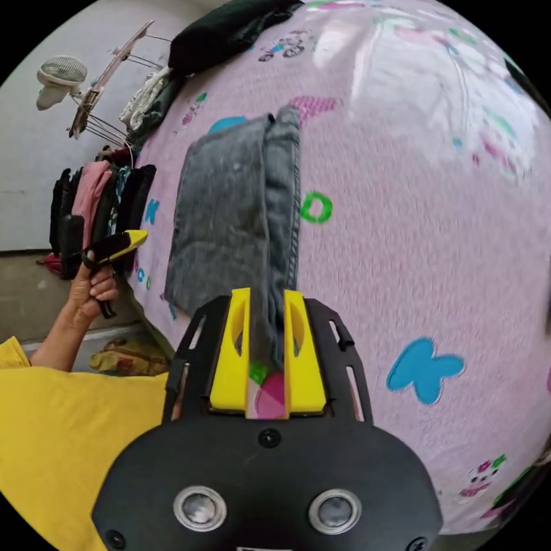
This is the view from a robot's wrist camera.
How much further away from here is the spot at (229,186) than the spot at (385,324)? approximately 6.8 cm
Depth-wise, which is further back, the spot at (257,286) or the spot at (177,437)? the spot at (257,286)
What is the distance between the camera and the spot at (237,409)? approximately 5.4 cm
